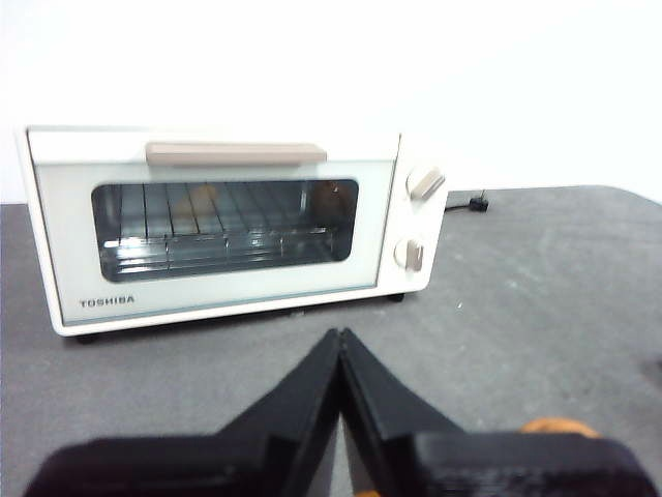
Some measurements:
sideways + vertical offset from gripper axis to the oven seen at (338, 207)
It's 0.001 m to the left and 0.047 m down in the gripper's frame.
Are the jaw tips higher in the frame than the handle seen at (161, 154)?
No.
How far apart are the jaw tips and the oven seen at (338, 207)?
roughly 0.324 m
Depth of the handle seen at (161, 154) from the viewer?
About 0.334 m.
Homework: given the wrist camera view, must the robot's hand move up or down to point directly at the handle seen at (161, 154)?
In the picture, up.
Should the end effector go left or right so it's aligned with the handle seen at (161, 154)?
Left, that's it.
